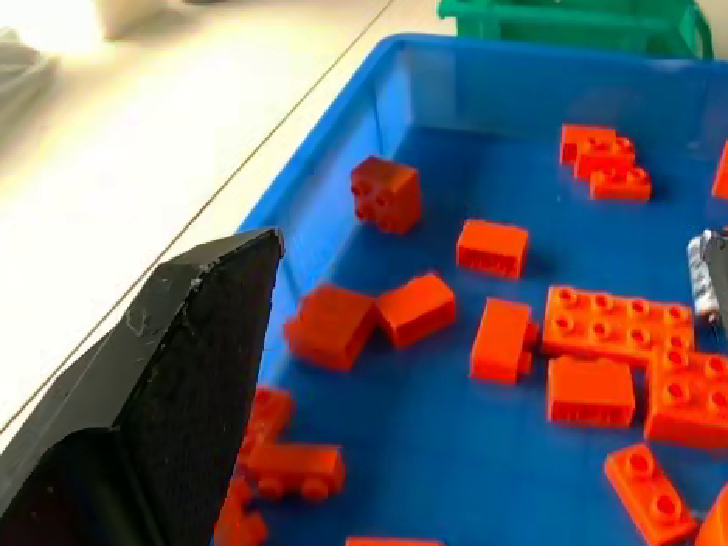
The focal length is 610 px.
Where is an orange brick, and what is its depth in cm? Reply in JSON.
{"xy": [590, 393], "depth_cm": 21.5}
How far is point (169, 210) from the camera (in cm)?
32.5
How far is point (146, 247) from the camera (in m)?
0.303
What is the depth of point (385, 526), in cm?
19.4
